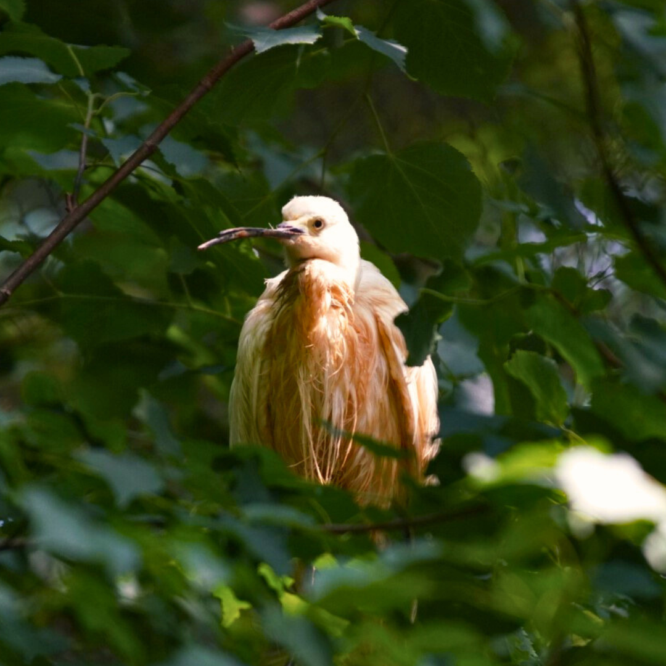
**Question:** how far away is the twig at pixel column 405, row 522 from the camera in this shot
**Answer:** 40.1 inches

